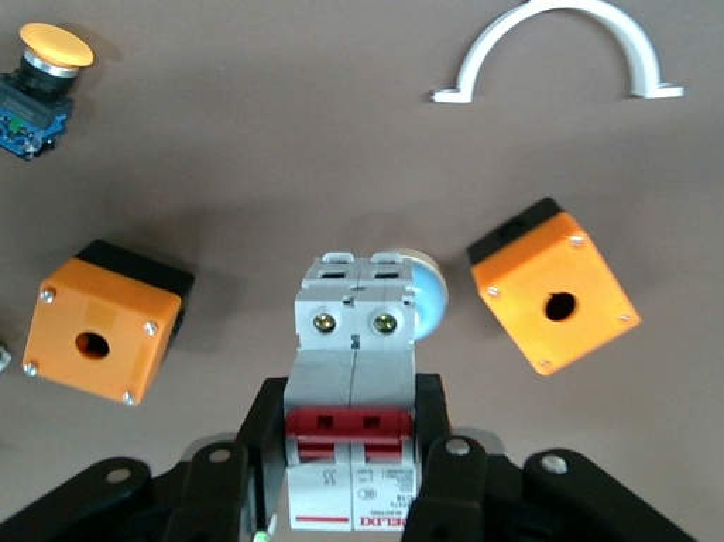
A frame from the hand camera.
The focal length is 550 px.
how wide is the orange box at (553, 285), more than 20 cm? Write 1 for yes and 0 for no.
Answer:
0
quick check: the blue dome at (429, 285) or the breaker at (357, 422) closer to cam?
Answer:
The breaker
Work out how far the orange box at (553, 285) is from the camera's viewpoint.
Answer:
Approximately 33.1 cm
